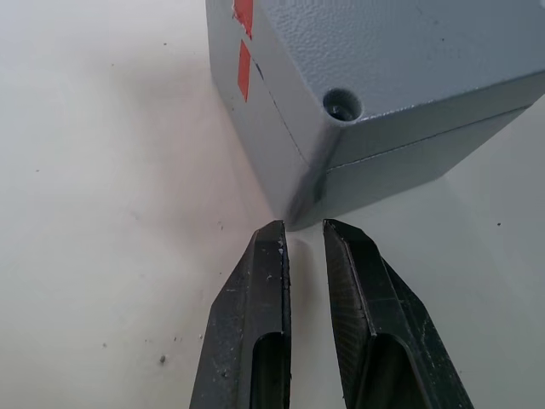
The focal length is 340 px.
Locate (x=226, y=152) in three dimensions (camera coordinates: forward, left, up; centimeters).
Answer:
(11.9, 1.6, 1.8)

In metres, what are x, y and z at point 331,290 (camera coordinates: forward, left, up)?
(0.084, -0.015, -0.022)

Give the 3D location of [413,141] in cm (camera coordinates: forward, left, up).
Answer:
(7.6, -3.2, 1.4)

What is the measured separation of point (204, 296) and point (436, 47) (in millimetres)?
86

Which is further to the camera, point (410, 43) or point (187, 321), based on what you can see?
point (187, 321)

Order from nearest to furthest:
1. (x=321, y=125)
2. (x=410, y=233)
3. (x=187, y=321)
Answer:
(x=321, y=125)
(x=187, y=321)
(x=410, y=233)

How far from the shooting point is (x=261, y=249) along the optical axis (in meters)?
0.078

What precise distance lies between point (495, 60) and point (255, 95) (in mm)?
55

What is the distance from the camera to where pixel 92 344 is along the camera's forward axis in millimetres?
90

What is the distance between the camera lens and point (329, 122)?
64 millimetres

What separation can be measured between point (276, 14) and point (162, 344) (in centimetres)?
8.7

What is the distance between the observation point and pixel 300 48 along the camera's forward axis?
66 millimetres

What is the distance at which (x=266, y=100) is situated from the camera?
78 mm

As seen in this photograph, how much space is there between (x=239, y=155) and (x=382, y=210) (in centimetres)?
5.4

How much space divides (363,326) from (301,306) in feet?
0.124

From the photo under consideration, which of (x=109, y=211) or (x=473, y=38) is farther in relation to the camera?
(x=109, y=211)

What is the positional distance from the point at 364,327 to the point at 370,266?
0.62 inches

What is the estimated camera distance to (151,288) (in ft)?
0.319

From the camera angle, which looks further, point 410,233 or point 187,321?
point 410,233

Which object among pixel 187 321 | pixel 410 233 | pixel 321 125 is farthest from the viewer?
pixel 410 233

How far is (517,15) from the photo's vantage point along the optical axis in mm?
78

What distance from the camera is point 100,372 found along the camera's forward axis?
88 millimetres

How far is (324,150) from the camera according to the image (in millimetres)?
65
